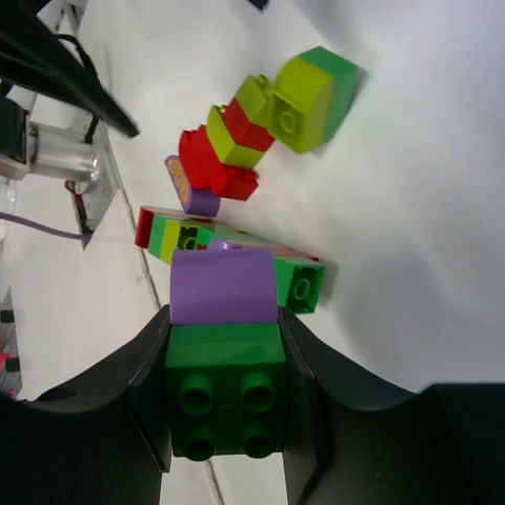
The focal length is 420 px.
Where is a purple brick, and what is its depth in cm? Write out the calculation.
Location: (220, 286)
Opposite edges: (171, 287), (276, 285)
Span in the image = sqrt((276 - 171)^2 + (287 - 285)^2) = 105 px
Physical span ≈ 3.1 cm
Distance = focal length * physical span / span in the image = 420 * 3.1 / 105 = 12.4 cm
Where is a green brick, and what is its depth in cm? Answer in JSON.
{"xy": [224, 370], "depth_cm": 10.3}
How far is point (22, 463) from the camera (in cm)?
3.0
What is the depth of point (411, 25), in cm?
23.2
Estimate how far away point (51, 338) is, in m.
0.67
